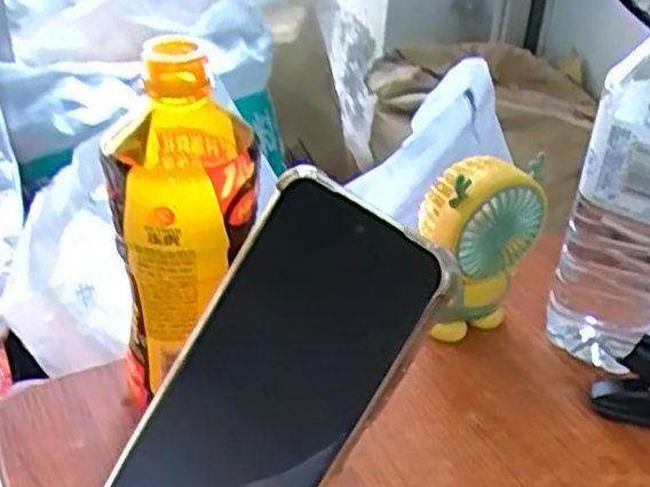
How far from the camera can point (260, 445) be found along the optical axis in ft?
1.24

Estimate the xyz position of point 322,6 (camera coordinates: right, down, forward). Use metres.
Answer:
(-0.007, -0.516, 1.751)

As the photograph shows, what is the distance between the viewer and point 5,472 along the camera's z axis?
382 mm

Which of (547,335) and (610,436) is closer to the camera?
(610,436)

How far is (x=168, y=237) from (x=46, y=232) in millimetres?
406

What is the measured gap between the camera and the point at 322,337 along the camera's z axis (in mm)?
361

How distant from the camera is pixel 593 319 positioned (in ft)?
1.58

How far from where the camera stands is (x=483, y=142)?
29.74 inches

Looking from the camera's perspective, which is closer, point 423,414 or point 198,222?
point 198,222

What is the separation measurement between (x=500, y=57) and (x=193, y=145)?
1.09 m

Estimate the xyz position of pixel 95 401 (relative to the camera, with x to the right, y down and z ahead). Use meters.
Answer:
(-0.124, 0.086, 0.429)

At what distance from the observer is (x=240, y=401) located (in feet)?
1.18

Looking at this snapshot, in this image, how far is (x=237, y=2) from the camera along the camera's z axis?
117.6 centimetres

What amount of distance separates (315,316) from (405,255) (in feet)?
0.16

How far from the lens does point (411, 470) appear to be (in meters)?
0.40

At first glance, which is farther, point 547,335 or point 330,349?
point 547,335

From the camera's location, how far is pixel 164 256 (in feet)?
1.16

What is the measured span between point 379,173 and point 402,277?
1.038 ft

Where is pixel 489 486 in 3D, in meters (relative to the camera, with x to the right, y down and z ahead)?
(0.080, 0.119, 0.393)

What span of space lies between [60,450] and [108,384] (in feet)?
0.16

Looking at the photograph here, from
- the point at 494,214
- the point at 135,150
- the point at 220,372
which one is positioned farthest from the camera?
the point at 494,214

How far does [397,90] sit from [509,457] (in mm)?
932

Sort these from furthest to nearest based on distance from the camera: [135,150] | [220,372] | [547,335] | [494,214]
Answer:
[547,335]
[494,214]
[135,150]
[220,372]
